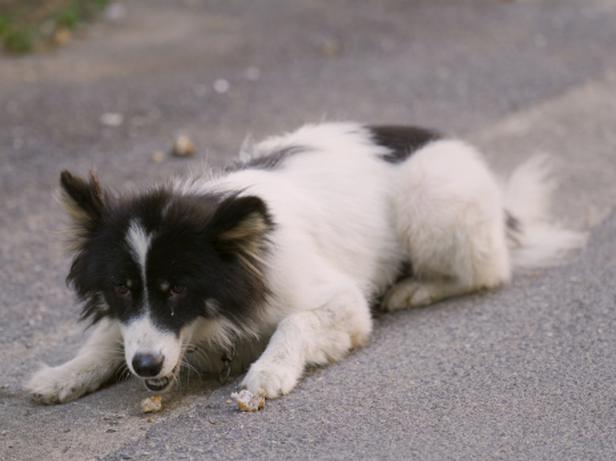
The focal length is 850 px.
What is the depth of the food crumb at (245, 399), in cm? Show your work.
Edge pixels: (231, 398), (264, 398)
Physical span ~ 15.2 cm
Apparent span = 264 - 231 = 33 px
Distance from the camera = focal length * physical span / apparent span = 850 * 15.2 / 33 = 391.5 cm
